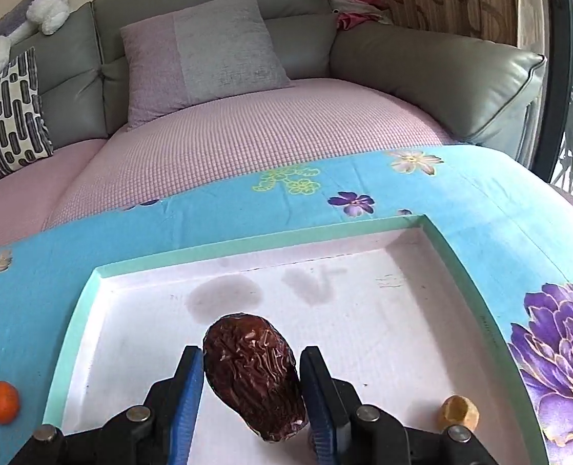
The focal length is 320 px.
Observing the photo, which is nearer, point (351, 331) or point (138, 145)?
point (351, 331)

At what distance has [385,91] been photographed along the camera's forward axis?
65.7cm

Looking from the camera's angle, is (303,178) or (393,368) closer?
(393,368)

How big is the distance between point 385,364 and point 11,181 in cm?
92.6

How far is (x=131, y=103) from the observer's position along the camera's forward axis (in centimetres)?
67.2

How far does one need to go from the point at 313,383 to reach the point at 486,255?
23.8cm

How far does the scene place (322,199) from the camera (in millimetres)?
333

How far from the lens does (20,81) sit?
61.2cm

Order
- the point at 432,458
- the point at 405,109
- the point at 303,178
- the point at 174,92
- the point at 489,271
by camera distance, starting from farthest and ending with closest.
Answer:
the point at 174,92, the point at 405,109, the point at 303,178, the point at 489,271, the point at 432,458

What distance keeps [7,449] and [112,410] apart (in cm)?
11.6

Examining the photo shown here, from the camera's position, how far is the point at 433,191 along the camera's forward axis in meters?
0.329

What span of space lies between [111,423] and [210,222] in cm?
27.1

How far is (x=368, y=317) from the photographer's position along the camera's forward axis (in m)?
0.211

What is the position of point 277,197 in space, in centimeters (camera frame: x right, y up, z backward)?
(-0.9, 3.9, -34.4)

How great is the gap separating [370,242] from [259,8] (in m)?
0.937

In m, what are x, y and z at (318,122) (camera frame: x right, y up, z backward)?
(0.055, 0.185, -0.502)

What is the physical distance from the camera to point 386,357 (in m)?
0.186

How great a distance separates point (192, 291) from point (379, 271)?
6.01 inches

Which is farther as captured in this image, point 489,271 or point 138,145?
point 138,145

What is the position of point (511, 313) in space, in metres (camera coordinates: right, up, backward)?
(0.179, -0.055, -0.195)

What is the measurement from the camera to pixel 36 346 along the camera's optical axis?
0.209 m

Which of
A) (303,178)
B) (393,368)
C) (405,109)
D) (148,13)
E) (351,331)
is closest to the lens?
(393,368)

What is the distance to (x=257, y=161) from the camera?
0.442 metres
